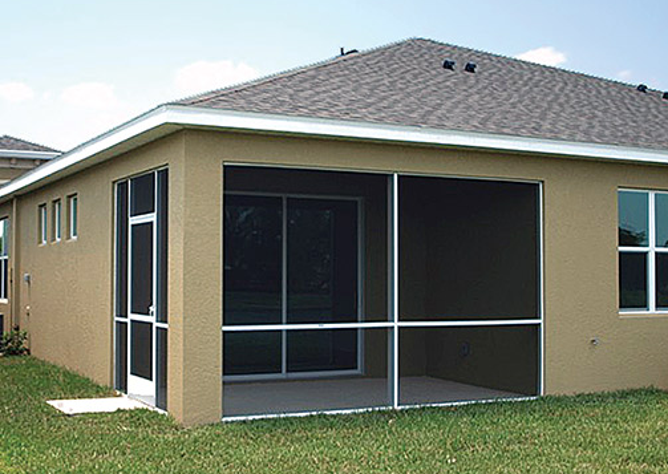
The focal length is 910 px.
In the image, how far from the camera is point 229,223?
12.0 m

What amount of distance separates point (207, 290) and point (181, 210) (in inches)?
29.9

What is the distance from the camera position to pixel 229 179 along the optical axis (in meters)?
11.9

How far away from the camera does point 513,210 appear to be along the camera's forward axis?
10.9 metres

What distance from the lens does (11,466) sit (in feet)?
21.2

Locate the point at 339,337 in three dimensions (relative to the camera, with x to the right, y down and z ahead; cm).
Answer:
(7, 138, 1242)

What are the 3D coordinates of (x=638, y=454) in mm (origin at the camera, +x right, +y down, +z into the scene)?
(2337, 1674, 7039)

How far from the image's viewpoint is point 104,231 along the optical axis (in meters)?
10.9

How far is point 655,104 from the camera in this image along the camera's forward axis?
44.7 ft

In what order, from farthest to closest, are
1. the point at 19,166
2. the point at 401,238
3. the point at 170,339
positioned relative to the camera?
the point at 19,166
the point at 401,238
the point at 170,339

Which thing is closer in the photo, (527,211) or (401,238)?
(527,211)

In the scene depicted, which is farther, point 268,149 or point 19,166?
point 19,166

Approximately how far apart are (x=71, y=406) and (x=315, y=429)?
9.05ft

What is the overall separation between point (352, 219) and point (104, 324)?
369 cm

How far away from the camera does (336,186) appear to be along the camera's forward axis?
12464mm

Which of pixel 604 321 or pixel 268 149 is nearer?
pixel 268 149

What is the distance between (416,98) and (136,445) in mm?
5119

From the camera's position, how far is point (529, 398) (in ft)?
32.7

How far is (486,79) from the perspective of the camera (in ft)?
40.3

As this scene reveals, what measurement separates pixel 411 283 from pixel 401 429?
16.0 ft

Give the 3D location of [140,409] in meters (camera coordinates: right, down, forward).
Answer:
(-1.92, 1.71, 8.98)

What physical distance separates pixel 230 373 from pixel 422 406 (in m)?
3.45

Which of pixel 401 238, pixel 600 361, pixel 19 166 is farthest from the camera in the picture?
pixel 19 166
